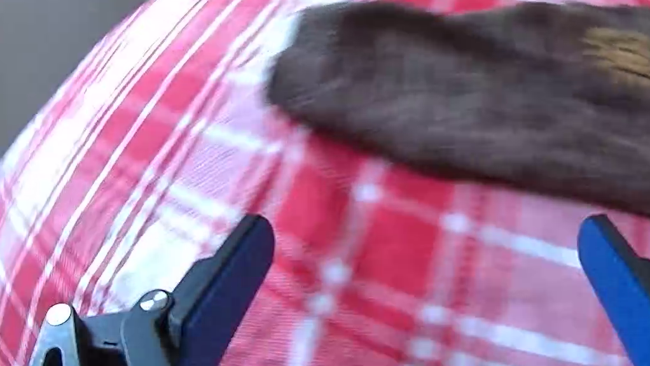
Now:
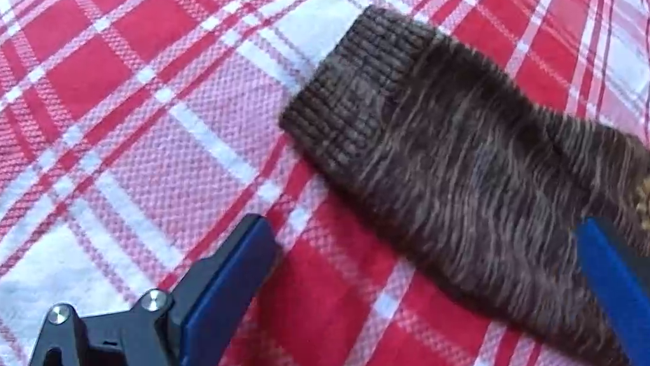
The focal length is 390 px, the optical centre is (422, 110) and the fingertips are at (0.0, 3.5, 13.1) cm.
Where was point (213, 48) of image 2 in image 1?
[222, 86]
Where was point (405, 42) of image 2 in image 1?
[335, 17]
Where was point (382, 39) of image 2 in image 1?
[318, 23]
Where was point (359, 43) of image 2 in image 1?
[303, 32]
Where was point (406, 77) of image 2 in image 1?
[338, 38]
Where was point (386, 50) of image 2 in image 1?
[322, 28]
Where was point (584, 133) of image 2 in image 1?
[510, 18]
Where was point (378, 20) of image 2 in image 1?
[313, 12]
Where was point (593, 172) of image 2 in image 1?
[528, 43]
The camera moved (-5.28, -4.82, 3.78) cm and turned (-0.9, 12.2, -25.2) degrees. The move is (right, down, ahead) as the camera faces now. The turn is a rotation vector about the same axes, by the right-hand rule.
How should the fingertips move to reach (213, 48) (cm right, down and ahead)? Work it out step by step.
Match in image 1: (222, 86)
Lens distortion: too large to triangulate
Estimated depth ≈ 13.6 cm
Right of the camera ≈ -8.2 cm
Down from the camera ≈ -2.4 cm
From the fingertips = (right, down, depth) - fingertips = (-8.2, -2.4, 13.6) - (0.0, 3.5, 13.1) = (-8.2, -5.9, 0.5) cm
Would closing now pinch that exact spot? no
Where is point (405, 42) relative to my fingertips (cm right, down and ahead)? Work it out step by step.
Match in image 1: (335, 17)
Lens distortion: small
Corrected for the turn = (335, 17) rotated by (0.9, -12.2, 25.2) degrees = (299, -44)
Parallax in x = 299 - 405 = -106 px
Pixels from centre = 299 - 422 = -123 px
Depth = (focal length × move right - pixels from centre × move ahead) / parallax = (390 × (-5.28) - (-123) × 3.78) / (-106) = (-2059.2 - (-464.94)) / (-106) = -1594.26 / (-106) = 15.0 cm
Right of the camera = (x - centre x) × depth / focal length = (405 - 422) × 15.0 / 390 = -0.7 cm
Down from the camera = (y - centre y) × depth / focal length = (42 - 110) × 15.0 / 390 = -2.6 cm
From the fingertips = (right, down, depth) - fingertips = (-0.7, -2.6, 15.0) - (0.0, 3.5, 13.1) = (-0.7, -6.1, 1.9) cm
Would closing now pinch that exact spot? no
